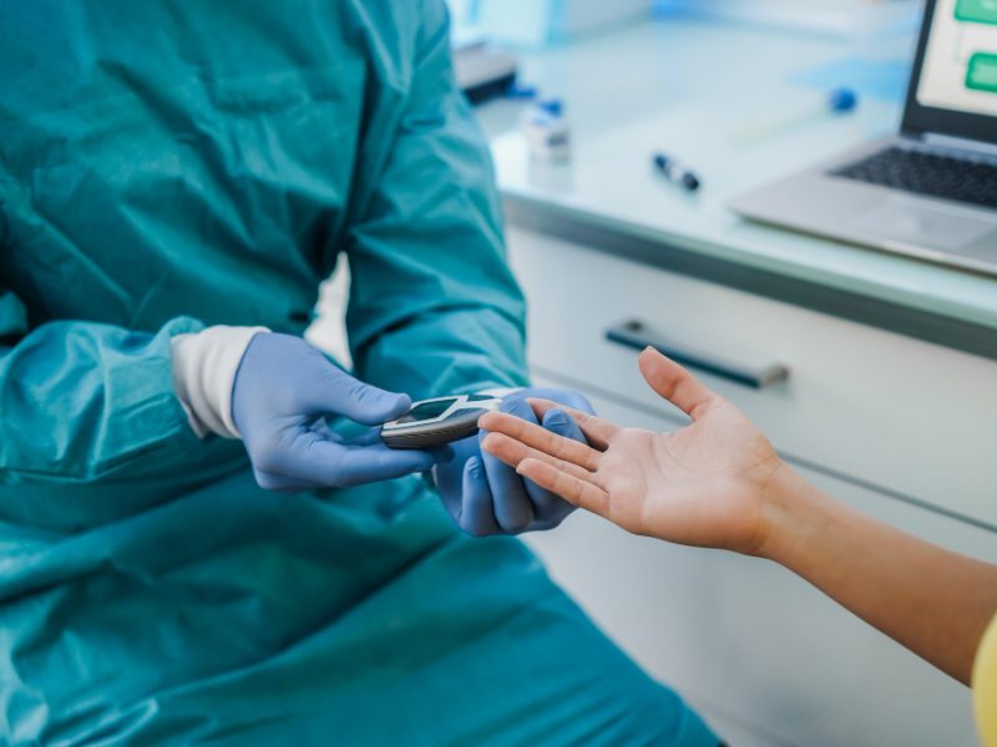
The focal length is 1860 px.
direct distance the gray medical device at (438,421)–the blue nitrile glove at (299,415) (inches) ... 3
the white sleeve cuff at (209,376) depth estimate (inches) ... 45
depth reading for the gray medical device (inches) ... 43
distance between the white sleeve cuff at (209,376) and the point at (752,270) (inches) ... 16
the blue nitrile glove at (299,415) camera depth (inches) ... 44
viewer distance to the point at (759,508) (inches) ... 42
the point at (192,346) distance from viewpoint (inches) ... 45
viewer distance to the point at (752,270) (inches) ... 51
